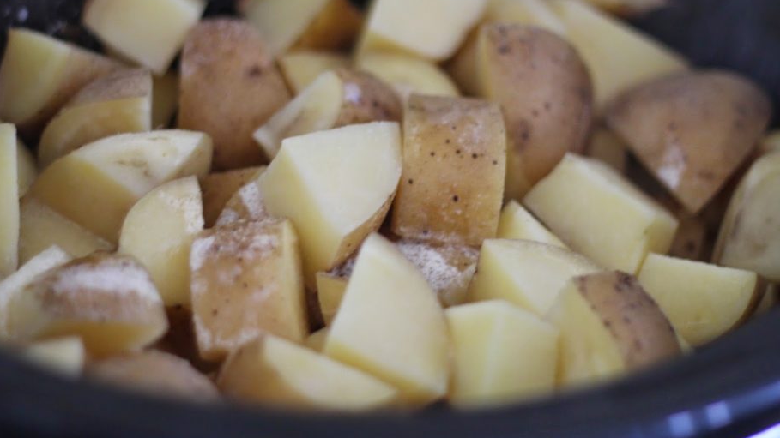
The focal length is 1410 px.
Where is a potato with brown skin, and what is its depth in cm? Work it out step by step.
Location: (692, 129)
Edge pixels: (620, 136), (770, 118)
Size in the image = √((770 − 620)² + (136 − 118)²) = 151 px
True size ≈ 4.1 cm
Depth = focal length × true size / size in the image = 1410 × 4.1 / 151 = 38.3 cm
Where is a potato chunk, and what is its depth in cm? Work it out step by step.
Location: (299, 380)
Edge pixels: (223, 365), (396, 395)
Size in the image = √((396 − 223)² + (395 − 365)²) = 176 px
True size ≈ 3.6 cm
Depth = focal length × true size / size in the image = 1410 × 3.6 / 176 = 28.8 cm
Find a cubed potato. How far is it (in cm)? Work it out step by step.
Location: (119, 176)
Edge pixels: (42, 202), (210, 141)
Size in the image = √((210 − 42)² + (202 − 141)²) = 179 px
True size ≈ 4.4 cm
Depth = focal length × true size / size in the image = 1410 × 4.4 / 179 = 34.7 cm
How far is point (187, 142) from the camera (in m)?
0.35
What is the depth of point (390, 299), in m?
0.30
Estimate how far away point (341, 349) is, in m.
0.29
